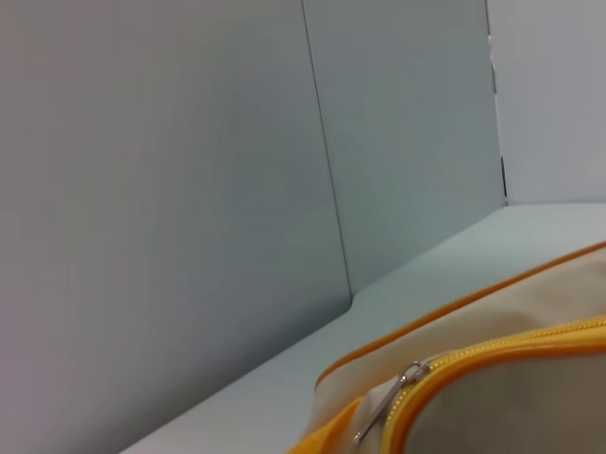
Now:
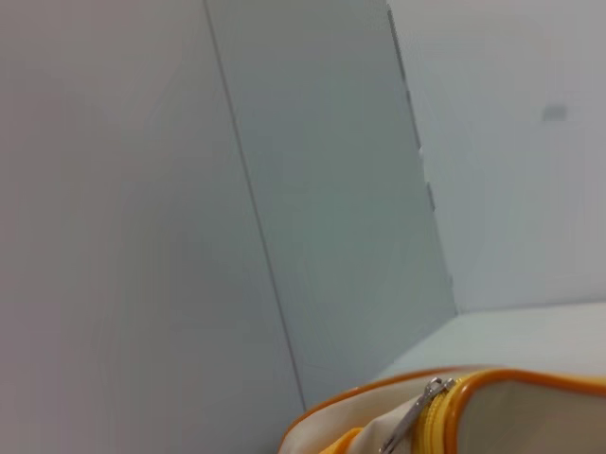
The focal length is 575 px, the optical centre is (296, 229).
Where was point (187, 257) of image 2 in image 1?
[242, 116]
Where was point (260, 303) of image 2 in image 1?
[312, 172]
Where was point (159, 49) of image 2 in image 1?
out of view
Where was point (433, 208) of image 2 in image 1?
[494, 93]
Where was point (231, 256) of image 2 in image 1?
[286, 120]
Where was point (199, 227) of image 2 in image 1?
[255, 84]
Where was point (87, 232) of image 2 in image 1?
[143, 75]
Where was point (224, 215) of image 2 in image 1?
[282, 74]
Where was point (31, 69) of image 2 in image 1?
out of view
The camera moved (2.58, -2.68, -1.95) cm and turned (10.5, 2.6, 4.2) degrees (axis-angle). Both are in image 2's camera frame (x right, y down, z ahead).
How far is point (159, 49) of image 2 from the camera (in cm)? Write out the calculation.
Match in image 1: out of view, so can't triangulate
Depth by eye: about 52.5 cm
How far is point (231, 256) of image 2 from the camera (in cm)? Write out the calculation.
Match in image 1: (286, 120)
Lens distortion: small
Corrected for the turn = (286, 120) rotated by (-10.5, -2.6, -4.2) degrees = (256, 228)
Parallax in y = 228 - 256 = -28 px
Pixels from centre = 228 - 229 = -1 px
Depth = (focal length * move down - pixels from centre * move ahead) / parallax = (575 * (-2.68) - (-1) * (-1.95)) / (-28) = (-1541 - 1.95) / (-28) = -1542.95 / (-28) = 55.1 cm
